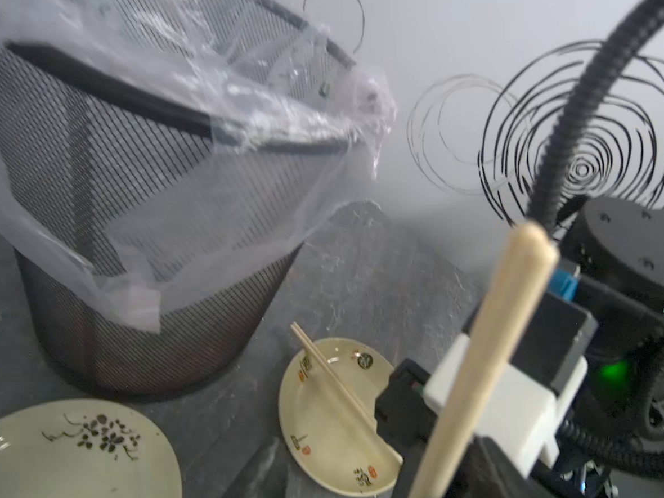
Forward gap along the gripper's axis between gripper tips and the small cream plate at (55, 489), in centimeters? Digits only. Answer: 9.3
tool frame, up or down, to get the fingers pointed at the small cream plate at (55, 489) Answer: down
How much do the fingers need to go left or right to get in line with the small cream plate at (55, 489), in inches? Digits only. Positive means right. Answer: -8.6
